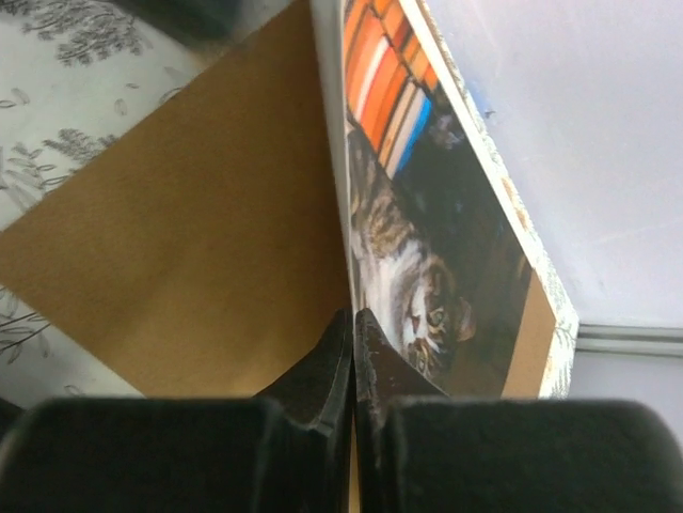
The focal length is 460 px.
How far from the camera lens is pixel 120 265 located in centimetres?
16.2

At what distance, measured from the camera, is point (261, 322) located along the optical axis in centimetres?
20.4

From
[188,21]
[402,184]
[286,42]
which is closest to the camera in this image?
[188,21]

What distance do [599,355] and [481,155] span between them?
366 mm

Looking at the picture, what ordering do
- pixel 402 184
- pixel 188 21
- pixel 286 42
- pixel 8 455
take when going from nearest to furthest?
pixel 8 455 → pixel 188 21 → pixel 286 42 → pixel 402 184

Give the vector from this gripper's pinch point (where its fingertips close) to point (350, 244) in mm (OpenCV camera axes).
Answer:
(1, -27, 98)

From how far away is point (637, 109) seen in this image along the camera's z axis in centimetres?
33.9

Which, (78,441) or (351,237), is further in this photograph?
(351,237)

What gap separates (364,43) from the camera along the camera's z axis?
0.27 meters

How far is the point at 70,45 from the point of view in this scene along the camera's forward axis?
0.15 metres

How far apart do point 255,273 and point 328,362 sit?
11.3cm

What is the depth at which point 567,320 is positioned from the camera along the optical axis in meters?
0.53

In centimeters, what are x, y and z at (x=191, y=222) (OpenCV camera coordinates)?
(-5.9, -1.3, 18.3)

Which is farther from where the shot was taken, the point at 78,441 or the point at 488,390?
the point at 488,390

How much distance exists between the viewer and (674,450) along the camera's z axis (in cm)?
3.1

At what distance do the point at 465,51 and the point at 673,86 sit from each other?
14.9cm

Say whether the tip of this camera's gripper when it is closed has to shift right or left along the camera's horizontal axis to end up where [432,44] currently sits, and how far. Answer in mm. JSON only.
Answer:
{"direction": "right", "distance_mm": 62}

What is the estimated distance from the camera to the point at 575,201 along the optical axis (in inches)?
17.17

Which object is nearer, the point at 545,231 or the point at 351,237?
the point at 351,237

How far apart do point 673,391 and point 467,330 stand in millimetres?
348

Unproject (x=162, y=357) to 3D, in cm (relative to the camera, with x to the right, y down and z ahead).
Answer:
(-6.5, 3.7, 17.0)

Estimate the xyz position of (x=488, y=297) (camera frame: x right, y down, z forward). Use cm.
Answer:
(12.0, 3.4, 37.5)

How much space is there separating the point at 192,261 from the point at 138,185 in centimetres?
3.4

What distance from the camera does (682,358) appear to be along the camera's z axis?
1.732ft

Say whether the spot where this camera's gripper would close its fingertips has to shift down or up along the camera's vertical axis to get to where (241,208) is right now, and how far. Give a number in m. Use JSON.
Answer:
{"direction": "up", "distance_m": 0.040}

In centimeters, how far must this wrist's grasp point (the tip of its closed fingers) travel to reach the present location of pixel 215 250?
7.2

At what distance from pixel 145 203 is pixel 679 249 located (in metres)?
0.48
